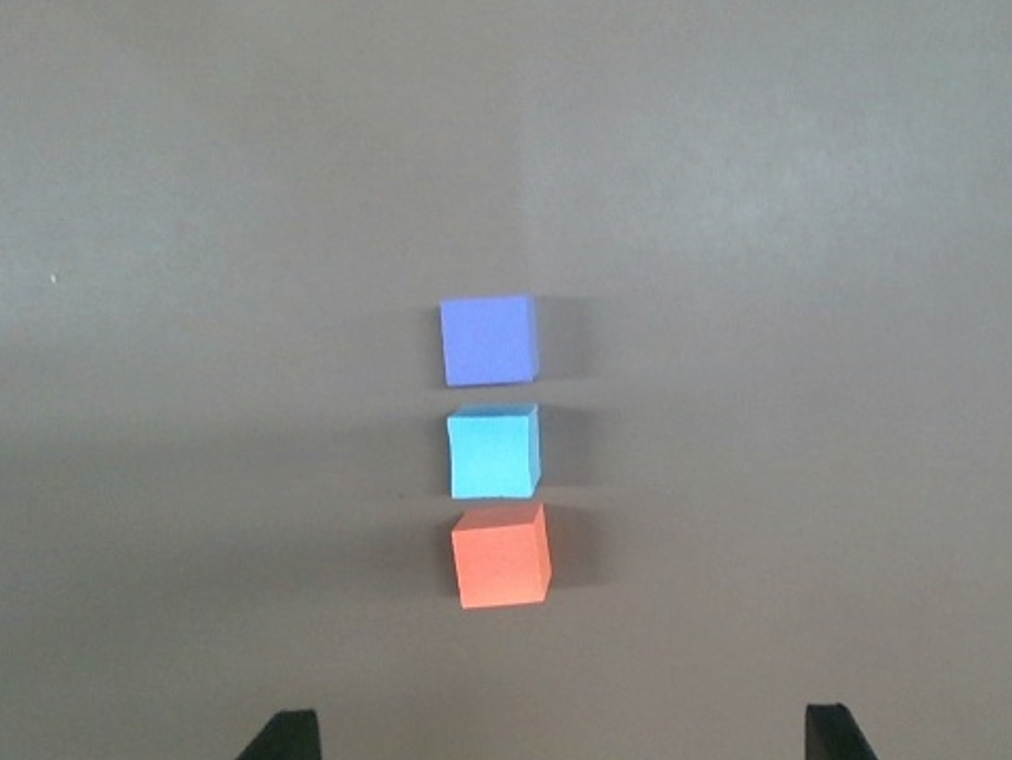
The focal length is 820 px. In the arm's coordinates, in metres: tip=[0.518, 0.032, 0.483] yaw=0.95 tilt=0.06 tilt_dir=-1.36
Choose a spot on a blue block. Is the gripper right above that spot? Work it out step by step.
Blue block: pixel (489, 332)
Going straight down, the gripper lands at: (622, 399)
Offset right in the image ≈ -0.090 m
Offset up in the image ≈ 0.057 m
Image right, in the arm's axes = (cos(yaw), sin(yaw)) = (cos(0.95), sin(0.95)) = (0.582, 0.813)
Image up, in the arm's axes = (-sin(yaw), cos(yaw)) = (-0.813, 0.582)
Move = offset right × image right + offset up × image up = -0.090 × (0.582, 0.813) + 0.057 × (-0.813, 0.582) = (-0.099, -0.040) m
New position = tip + move = (0.518, 0.032) + (-0.099, -0.040) = (0.419, -0.008) m
Distance to move = √((-0.099)² + (-0.040)²) = 0.107 m
Lined up (within 0.02 m)? 0.107 ≥ 0.02, so no
